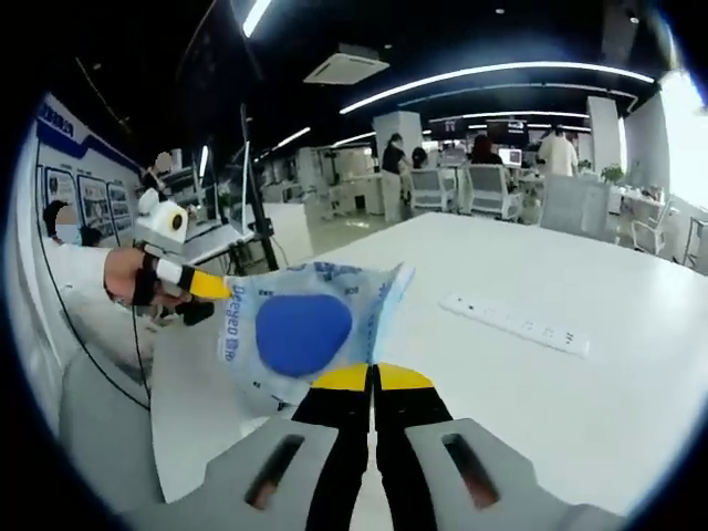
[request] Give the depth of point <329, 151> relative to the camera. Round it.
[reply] 501cm
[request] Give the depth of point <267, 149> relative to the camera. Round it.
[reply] 465cm
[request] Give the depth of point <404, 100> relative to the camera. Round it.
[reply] 469cm
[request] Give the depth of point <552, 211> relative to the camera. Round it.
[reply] 109cm
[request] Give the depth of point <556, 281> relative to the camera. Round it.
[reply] 40cm
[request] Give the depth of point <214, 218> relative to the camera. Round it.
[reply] 131cm
